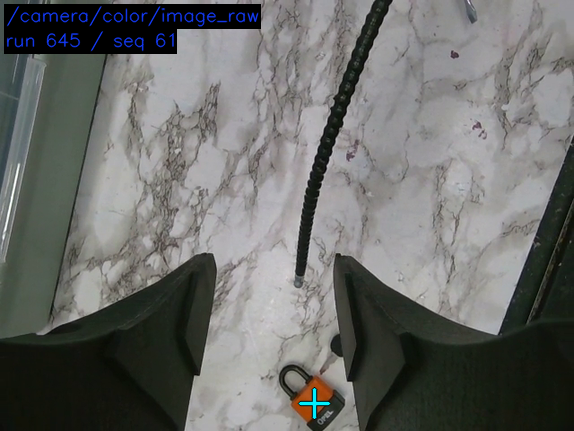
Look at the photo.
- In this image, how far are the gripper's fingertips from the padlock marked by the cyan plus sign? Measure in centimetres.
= 28.4
